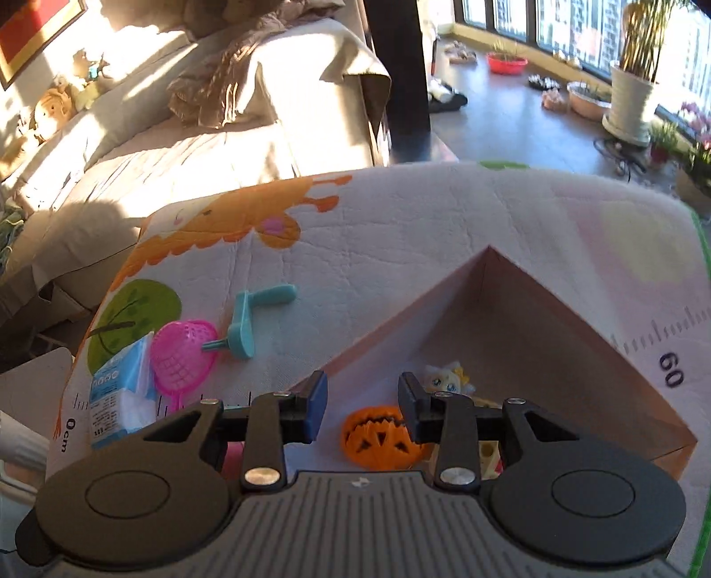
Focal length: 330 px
Prompt: Camera distance of the spot at (593, 271)?
Response: 25.1 cm

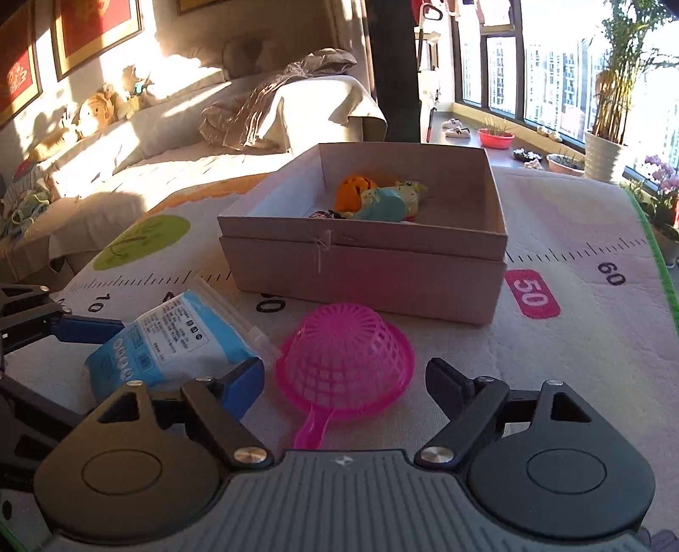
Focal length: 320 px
Prompt: Camera distance of the spot at (328, 224)?
Response: 18.5 cm

